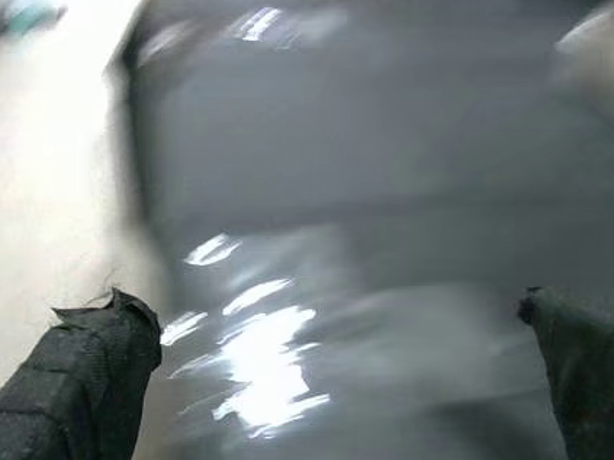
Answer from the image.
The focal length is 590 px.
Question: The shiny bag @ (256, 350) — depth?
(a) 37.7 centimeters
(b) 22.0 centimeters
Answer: b

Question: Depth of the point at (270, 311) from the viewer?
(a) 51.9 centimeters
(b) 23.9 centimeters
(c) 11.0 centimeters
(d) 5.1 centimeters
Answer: b

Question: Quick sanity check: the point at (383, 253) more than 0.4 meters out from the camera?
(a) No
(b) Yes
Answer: a

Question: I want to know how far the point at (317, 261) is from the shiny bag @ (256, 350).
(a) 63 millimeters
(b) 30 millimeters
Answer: a

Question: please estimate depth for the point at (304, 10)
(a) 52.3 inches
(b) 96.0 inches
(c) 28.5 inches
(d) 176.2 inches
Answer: c

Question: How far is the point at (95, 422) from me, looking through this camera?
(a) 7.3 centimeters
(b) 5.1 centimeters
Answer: a

